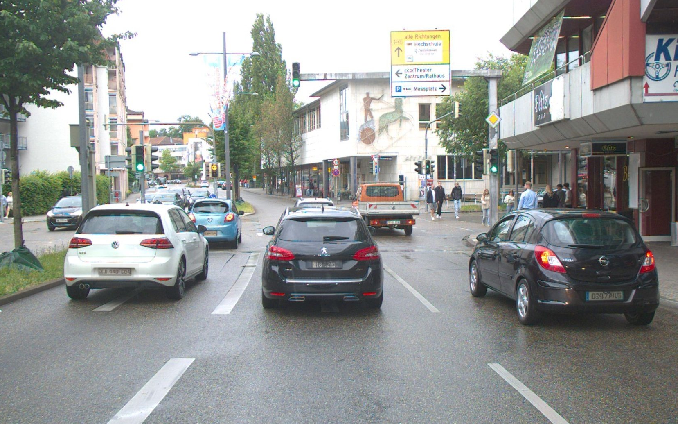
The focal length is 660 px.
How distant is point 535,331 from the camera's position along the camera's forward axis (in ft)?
26.6

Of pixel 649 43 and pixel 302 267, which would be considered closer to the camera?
pixel 302 267

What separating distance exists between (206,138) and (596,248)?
43209mm

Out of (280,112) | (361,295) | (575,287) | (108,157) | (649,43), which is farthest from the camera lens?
(280,112)

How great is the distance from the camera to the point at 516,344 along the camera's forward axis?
771cm

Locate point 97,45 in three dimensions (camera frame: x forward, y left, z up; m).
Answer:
(13.11, 4.77, 3.13)

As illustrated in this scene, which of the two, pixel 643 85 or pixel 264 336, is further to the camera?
pixel 643 85

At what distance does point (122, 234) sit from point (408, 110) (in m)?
47.6

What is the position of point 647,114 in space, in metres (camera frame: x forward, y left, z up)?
(13.26, -6.25, 1.88)

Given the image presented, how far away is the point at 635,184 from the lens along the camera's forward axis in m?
20.0

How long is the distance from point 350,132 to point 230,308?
152ft

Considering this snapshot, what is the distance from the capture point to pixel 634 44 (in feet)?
42.2

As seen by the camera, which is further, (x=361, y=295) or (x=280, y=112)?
(x=280, y=112)

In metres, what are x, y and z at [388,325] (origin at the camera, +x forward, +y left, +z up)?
(8.35, -0.62, -1.37)

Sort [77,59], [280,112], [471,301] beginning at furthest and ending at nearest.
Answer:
[280,112] → [77,59] → [471,301]

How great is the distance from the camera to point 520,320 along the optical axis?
837 centimetres

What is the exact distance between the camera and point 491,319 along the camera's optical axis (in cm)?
877

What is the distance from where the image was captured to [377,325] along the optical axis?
27.7 feet

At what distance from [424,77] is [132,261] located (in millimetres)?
15169

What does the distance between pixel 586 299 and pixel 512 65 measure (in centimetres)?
3725

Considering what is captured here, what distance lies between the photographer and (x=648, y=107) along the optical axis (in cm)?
1310

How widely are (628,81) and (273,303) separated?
28.5 ft

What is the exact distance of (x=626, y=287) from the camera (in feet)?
26.0
